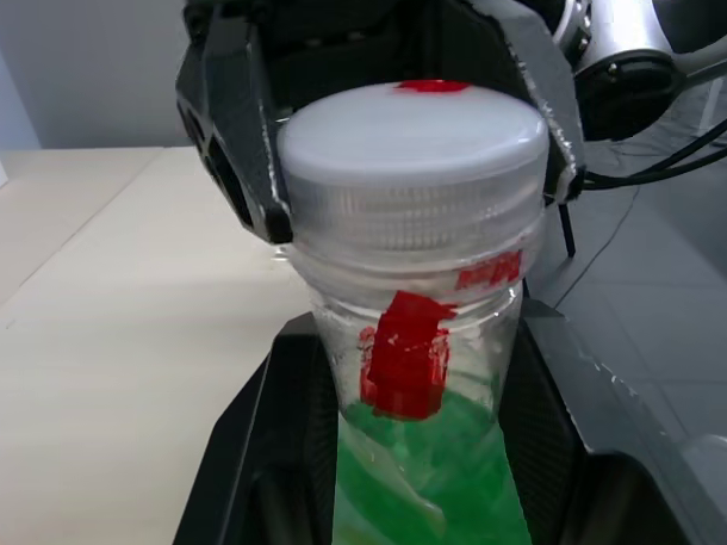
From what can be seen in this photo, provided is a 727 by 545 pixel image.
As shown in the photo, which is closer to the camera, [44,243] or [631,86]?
[631,86]

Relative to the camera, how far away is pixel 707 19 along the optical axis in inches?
9.15

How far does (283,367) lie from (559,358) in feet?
0.127

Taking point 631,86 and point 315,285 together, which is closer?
point 315,285

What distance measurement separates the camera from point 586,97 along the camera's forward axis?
0.778 feet

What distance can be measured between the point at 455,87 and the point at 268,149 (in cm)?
2.8

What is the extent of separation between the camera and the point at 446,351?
6.2 cm

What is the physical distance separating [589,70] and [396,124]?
216mm

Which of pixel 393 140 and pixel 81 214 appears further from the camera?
pixel 81 214

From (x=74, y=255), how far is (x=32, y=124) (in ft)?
1.726

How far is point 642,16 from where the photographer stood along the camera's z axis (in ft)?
0.738

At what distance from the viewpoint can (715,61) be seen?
0.236m

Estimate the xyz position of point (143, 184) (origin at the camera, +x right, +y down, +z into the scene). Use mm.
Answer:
(-262, -106, 562)

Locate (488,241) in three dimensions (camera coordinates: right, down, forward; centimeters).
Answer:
(1.4, -0.4, 5.5)

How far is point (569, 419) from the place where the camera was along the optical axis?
0.058m

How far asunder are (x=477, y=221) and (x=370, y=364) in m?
0.025

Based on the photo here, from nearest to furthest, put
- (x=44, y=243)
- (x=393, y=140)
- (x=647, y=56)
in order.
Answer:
(x=393, y=140)
(x=647, y=56)
(x=44, y=243)

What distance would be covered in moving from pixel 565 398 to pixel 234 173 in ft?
0.179

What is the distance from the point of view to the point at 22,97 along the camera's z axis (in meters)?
0.766

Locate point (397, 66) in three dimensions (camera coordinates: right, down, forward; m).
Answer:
(0.008, -0.048, 0.109)

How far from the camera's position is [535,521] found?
0.223ft

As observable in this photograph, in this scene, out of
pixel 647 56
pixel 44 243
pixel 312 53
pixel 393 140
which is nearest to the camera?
pixel 393 140

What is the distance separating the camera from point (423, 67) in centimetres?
10.7
